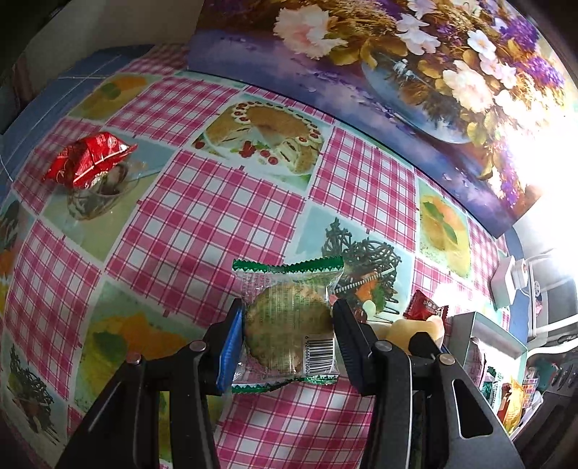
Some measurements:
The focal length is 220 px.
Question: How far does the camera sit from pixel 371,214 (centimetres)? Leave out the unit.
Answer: 19.5

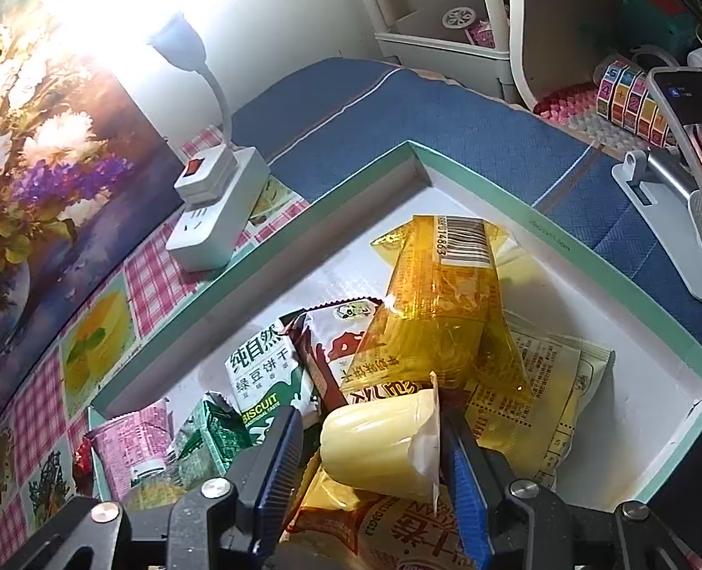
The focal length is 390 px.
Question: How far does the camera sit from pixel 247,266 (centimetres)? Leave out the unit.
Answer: 23.1

